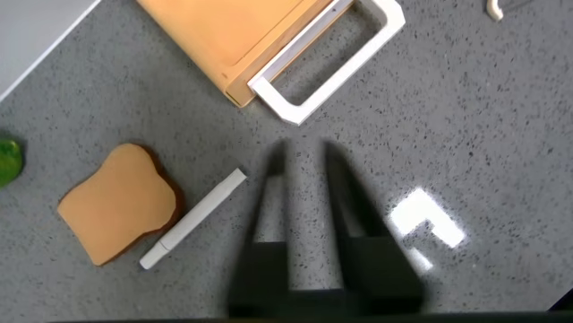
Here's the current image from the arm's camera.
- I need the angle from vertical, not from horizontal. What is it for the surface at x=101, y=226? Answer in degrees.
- Around 89 deg.
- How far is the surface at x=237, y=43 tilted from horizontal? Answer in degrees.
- Around 1 deg.
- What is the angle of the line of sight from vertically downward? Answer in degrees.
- Around 3 deg.
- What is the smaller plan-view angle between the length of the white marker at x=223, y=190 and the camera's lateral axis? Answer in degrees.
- Around 43 deg.
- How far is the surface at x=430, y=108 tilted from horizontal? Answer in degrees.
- Around 0 deg.
